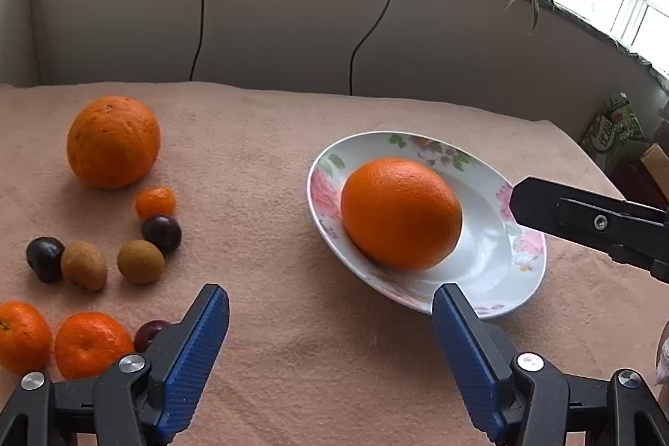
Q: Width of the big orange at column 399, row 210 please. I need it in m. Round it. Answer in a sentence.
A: From the image, the width of the big orange at column 399, row 210 is estimated at 0.07 m.
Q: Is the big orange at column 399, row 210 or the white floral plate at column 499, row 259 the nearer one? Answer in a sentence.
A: The big orange at column 399, row 210 and the white floral plate at column 499, row 259 differ in depth, and the closer of them is the big orange.
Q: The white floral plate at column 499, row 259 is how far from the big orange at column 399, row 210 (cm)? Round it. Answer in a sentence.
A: The segment joining the big orange at column 399, row 210 and the white floral plate at column 499, row 259 has a length of 11 cm.
